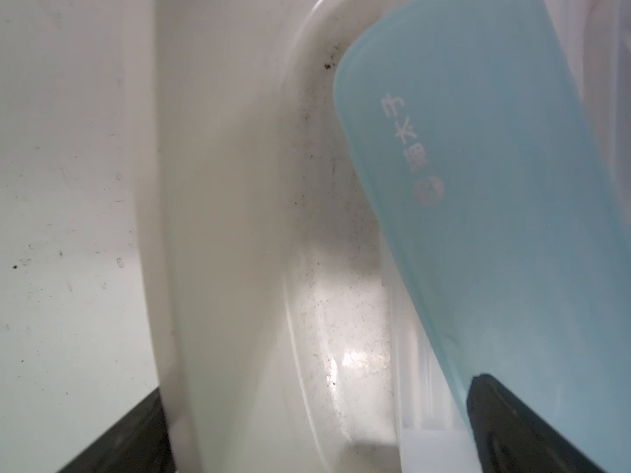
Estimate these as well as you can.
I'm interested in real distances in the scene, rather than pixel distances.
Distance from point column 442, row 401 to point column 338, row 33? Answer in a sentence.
In the real scene, point column 338, row 33 and point column 442, row 401 are separated by 171 mm, point to point.
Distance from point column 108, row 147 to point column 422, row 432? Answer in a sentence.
In the real scene, point column 422, row 432 and point column 108, row 147 are separated by 214 mm, point to point.
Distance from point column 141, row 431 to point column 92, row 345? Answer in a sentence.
In the real scene, point column 92, row 345 and point column 141, row 431 are separated by 139 mm, point to point.
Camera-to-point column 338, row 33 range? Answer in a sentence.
Looking through the camera, point column 338, row 33 is about 129 mm away.
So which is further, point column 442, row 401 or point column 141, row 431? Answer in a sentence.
Comparing how far point column 442, row 401 and point column 141, row 431 are from the camera, the farther is point column 442, row 401.
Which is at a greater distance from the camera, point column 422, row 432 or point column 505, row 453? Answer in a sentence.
Comparing how far point column 422, row 432 and point column 505, row 453 are from the camera, the farther is point column 422, row 432.
